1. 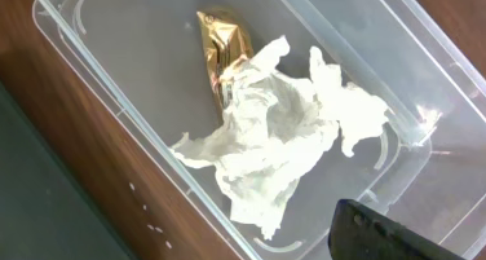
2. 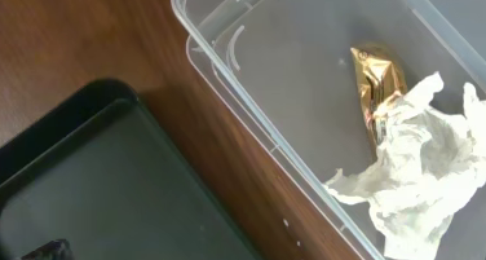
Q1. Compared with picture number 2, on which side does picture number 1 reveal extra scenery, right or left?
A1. right

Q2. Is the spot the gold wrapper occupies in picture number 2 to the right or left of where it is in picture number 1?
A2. right

